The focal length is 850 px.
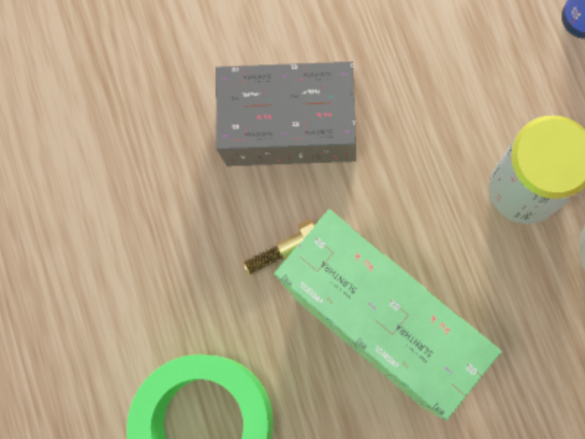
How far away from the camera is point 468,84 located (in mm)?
785

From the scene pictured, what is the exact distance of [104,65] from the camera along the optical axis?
81.4 cm

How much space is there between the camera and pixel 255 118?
72.9 centimetres

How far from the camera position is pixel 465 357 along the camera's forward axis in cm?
54.9

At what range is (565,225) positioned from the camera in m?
0.755

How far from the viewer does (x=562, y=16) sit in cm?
78.6

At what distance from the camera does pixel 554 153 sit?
2.113 ft
